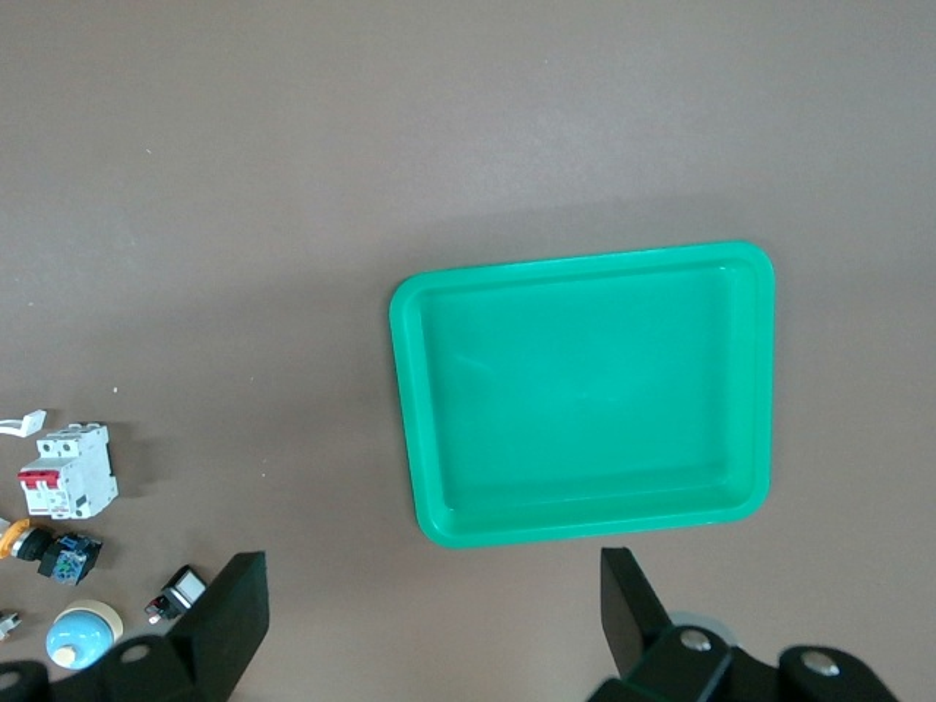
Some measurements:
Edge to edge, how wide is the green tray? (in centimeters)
Approx. 33.4 centimeters.
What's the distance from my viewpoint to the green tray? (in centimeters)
Approx. 53.2 centimeters.
